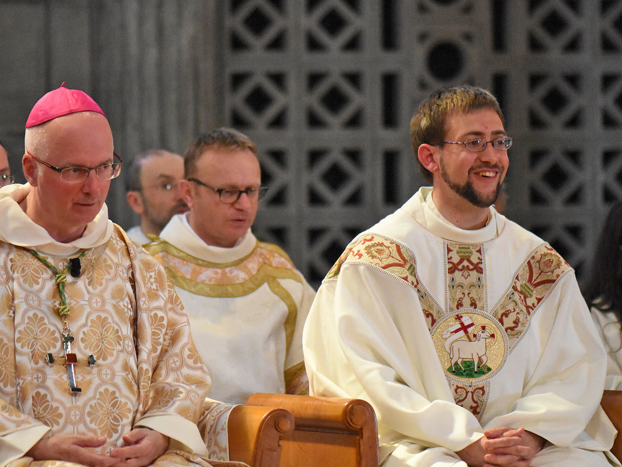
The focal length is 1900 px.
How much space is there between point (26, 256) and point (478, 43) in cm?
744

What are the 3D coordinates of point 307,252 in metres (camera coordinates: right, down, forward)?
(-0.02, 0.13, 12.91)

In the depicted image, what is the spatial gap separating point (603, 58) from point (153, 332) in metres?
7.57

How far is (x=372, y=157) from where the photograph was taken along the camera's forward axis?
13.0 m

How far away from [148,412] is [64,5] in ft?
21.9

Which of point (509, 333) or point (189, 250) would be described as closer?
point (509, 333)

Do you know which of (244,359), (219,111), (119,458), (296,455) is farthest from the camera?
(219,111)

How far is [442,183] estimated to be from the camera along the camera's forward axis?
7280mm

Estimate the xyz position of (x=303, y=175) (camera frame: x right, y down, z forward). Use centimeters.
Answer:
(-5, -39, 1294)

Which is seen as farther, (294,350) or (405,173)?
(405,173)

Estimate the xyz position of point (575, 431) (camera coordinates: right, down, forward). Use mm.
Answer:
(935, 699, 6735)

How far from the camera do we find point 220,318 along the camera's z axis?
331 inches

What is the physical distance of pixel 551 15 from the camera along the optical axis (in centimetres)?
1383

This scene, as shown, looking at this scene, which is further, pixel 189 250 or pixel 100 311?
pixel 189 250

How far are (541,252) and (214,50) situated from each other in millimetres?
5643

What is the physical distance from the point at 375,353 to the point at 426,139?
928mm

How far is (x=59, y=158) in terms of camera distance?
235 inches

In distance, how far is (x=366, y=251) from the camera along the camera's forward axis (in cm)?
720

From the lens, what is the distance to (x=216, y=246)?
28.4ft

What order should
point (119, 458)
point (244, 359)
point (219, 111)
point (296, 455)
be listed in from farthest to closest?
point (219, 111) → point (244, 359) → point (296, 455) → point (119, 458)

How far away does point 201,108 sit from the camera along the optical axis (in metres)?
12.4

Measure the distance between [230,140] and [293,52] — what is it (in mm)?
4467

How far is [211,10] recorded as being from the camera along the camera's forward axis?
12.7m
